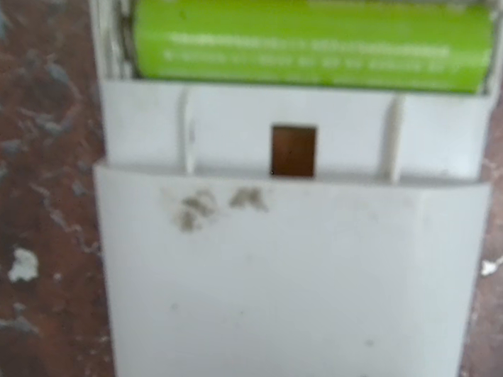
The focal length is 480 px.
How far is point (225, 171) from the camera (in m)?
0.062
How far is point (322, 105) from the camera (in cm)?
6.0
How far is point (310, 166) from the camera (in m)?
0.063
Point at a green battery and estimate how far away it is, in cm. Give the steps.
Position in the image: (312, 42)
Edge pixels: (132, 34), (492, 50)
Size in the image = √((492 − 132)² + (50 − 34)²) = 360 px
Actual size ≈ 4.3 cm
Depth = focal length × actual size / size in the image = 480 × 4.3 / 360 = 5.7 cm
